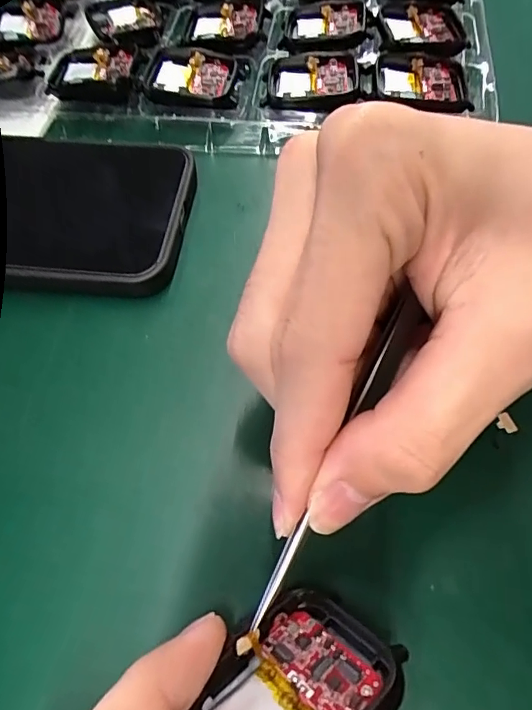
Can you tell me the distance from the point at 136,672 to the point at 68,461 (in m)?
0.080

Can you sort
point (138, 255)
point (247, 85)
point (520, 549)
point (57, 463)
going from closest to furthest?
point (520, 549) → point (57, 463) → point (138, 255) → point (247, 85)

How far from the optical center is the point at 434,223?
0.354 feet

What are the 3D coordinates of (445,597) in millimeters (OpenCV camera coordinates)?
(48, 65, 131)

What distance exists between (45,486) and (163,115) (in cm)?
17.9

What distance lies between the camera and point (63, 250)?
7.30 inches

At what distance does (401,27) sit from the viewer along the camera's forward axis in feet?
0.846

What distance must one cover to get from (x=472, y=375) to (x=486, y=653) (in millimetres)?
75

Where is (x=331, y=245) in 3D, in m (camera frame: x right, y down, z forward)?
(0.014, -0.024, 0.105)

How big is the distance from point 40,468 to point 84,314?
2.33 inches

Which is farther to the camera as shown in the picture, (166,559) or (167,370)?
(167,370)

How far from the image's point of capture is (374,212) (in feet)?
0.337

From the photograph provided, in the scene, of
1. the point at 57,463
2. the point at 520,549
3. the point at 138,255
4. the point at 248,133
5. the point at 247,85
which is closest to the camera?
the point at 520,549

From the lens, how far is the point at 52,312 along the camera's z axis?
0.187m

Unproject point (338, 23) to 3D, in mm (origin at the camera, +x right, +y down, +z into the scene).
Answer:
(39, -180, 263)

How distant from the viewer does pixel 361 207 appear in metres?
0.103

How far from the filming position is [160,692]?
0.097m

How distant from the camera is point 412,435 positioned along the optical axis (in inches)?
4.17

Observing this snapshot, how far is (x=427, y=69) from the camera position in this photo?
0.234 m

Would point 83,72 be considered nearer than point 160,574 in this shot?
No

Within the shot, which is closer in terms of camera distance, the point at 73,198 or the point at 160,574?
the point at 160,574

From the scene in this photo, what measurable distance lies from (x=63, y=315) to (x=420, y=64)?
0.203 metres

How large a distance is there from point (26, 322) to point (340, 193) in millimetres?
136
